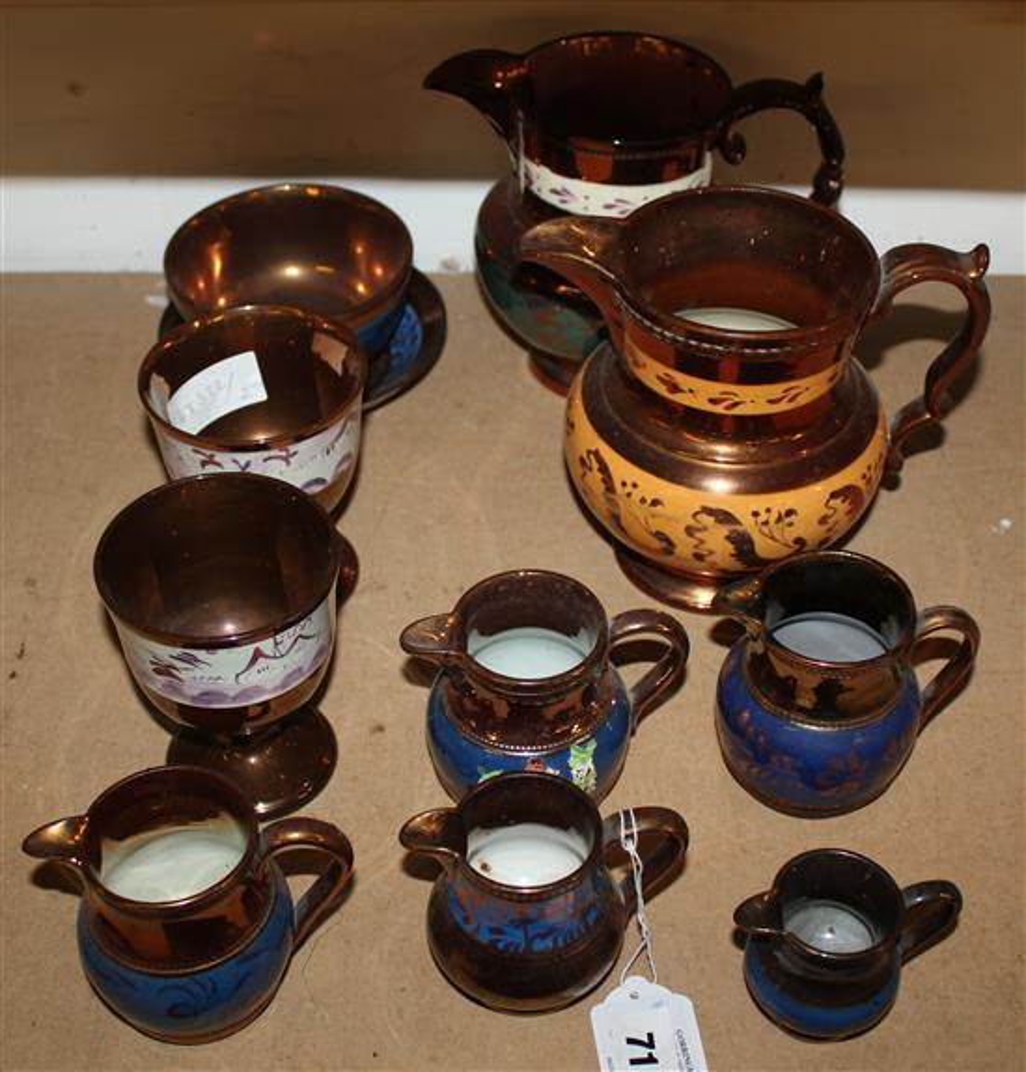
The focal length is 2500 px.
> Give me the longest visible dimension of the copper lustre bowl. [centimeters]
roughly 12.0 cm
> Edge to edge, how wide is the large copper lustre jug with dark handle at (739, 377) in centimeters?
roughly 18.4 cm
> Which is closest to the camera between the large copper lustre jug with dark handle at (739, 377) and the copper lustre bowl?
the large copper lustre jug with dark handle
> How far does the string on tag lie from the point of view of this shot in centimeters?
roughly 97.3 cm
